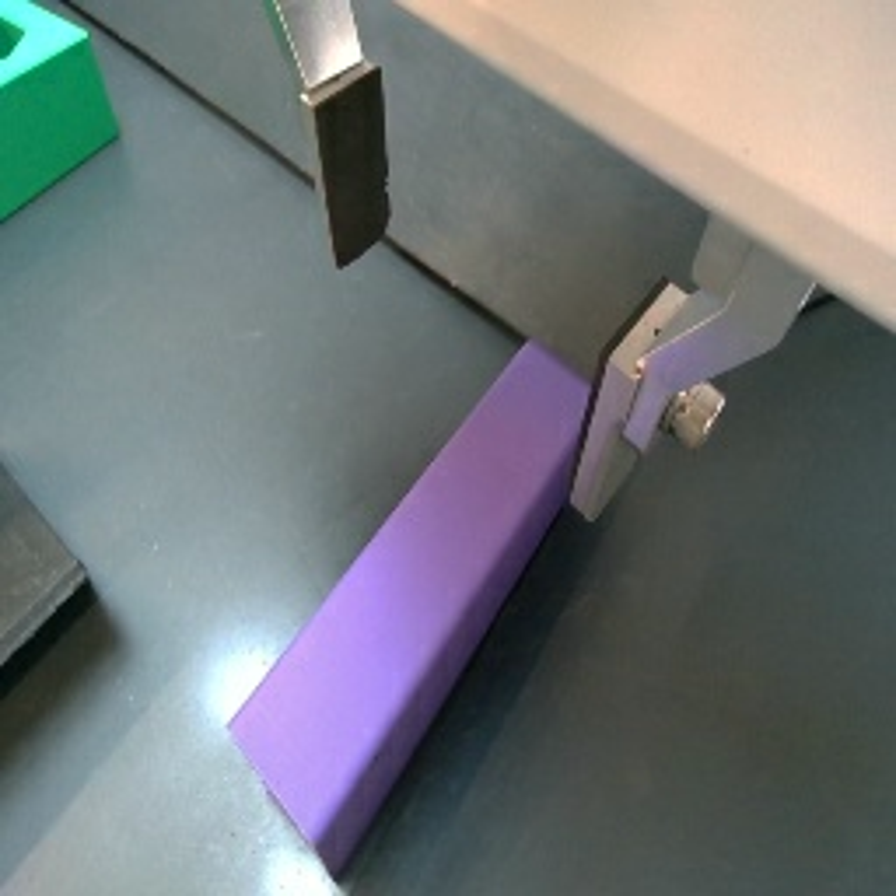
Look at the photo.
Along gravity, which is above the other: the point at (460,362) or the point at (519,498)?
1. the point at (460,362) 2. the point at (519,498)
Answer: 2
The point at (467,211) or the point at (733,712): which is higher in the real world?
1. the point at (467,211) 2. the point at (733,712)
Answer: 2
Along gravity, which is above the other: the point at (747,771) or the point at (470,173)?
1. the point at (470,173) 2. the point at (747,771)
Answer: 2
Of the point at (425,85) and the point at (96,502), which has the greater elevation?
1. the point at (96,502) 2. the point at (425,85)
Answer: 2
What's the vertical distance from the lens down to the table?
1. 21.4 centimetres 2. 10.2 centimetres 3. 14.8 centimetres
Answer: 1
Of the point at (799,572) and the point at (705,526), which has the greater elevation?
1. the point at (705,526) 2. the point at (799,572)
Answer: 2
